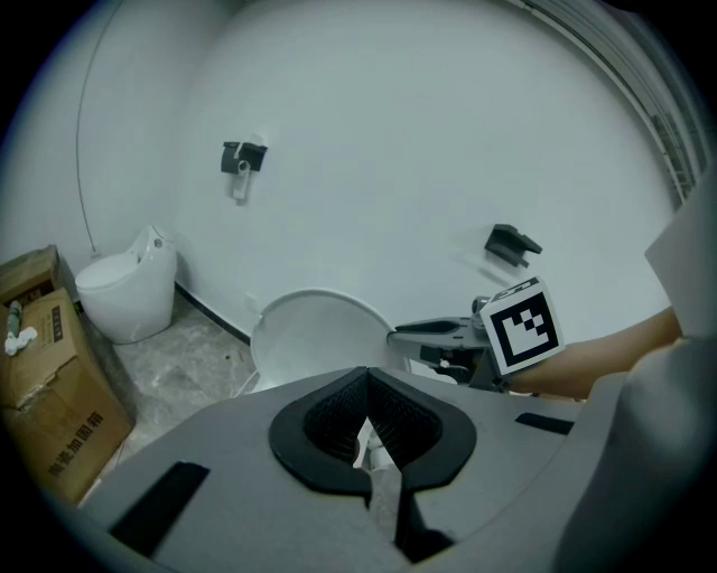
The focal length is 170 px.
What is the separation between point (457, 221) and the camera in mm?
518

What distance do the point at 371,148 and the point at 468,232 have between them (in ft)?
1.467

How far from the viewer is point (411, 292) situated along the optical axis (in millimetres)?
633

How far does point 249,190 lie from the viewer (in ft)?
2.056

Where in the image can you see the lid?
[320, 336]

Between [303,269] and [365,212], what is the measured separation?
1.143ft

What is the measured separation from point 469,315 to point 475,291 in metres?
0.101

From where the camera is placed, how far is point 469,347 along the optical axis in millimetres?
145

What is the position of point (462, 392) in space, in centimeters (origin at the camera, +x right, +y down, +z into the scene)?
(5.0, 5.4, 7.0)

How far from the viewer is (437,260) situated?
57.5 cm

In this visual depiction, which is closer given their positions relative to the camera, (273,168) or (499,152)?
(499,152)

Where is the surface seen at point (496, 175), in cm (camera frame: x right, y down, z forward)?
(46.0, -38.2, 43.3)

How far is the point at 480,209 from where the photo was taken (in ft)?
1.602

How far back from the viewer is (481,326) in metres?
0.158

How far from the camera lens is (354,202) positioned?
22.33 inches

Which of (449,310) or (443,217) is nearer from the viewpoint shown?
(443,217)

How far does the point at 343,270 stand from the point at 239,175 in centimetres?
60.6
